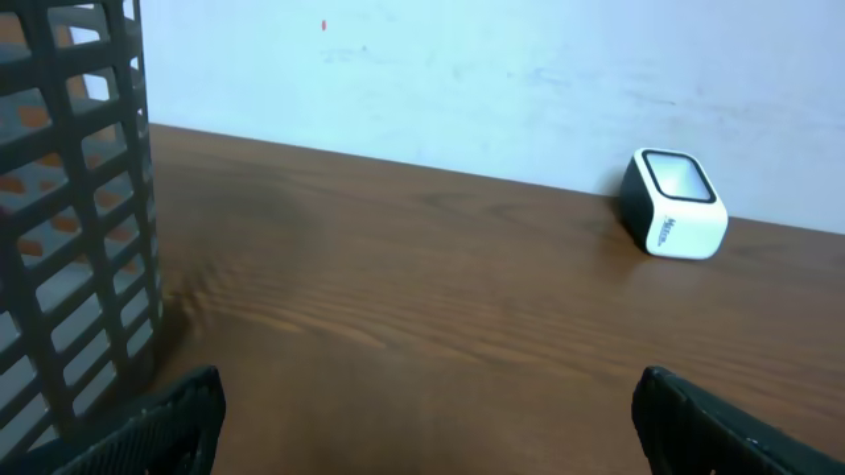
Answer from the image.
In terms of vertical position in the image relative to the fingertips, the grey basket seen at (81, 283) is further up.
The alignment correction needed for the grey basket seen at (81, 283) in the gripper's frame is 5.8 in left and 1.0 in down.
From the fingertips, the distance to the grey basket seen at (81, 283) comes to 6.7 in.
